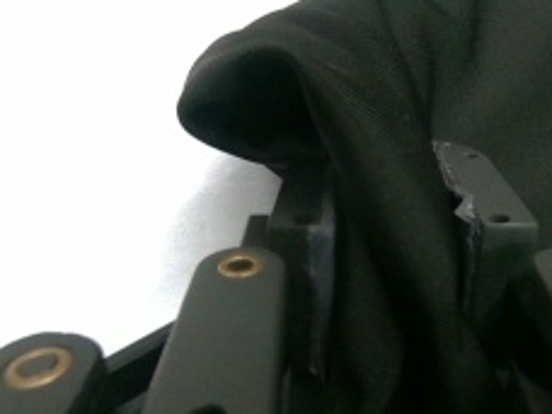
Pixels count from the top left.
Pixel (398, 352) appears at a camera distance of 7.9 centimetres.
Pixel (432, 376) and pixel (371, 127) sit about 4.3 centimetres from each other.
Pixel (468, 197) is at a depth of 8.5 centimetres.
